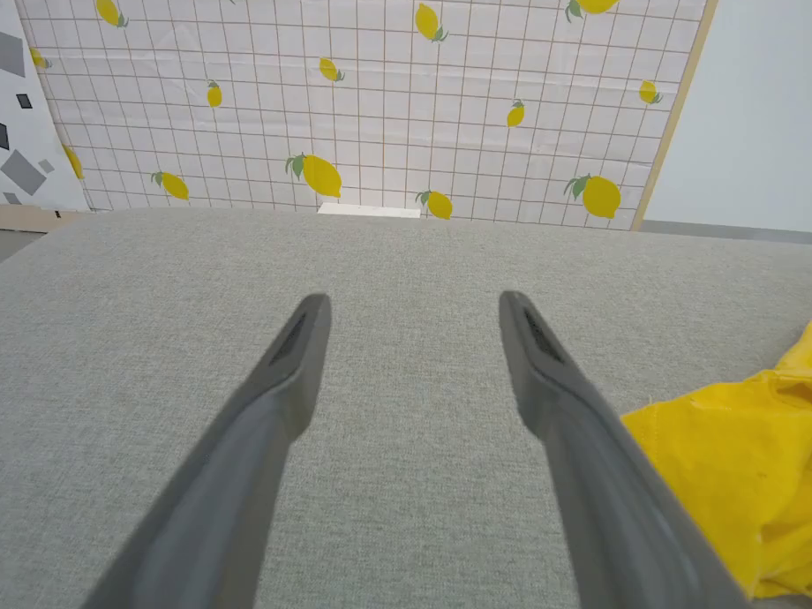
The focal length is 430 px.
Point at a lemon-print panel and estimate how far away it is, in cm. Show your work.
Pixel: (365, 88)
Endpoints: (48, 101), (682, 101)
Apparent size = 682 - 48 = 634 px
Real size: about 125.4 cm
Distance = focal length * real size / apparent size = 430 * 125.4 / 634 = 85.1 cm
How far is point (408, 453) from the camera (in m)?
0.197
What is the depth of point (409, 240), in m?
0.377
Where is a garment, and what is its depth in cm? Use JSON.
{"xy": [789, 469], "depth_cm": 15.9}
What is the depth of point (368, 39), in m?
0.769
